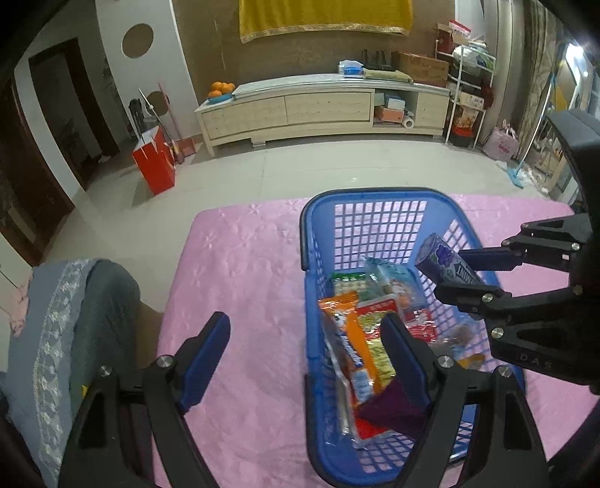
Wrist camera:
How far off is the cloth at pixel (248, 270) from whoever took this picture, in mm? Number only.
327
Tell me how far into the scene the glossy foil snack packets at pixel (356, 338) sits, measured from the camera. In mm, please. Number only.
177
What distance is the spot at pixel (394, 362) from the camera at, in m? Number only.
0.089
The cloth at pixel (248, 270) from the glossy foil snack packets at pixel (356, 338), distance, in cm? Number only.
20.0
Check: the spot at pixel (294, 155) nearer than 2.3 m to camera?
yes
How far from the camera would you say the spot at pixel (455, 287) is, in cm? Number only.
12.2
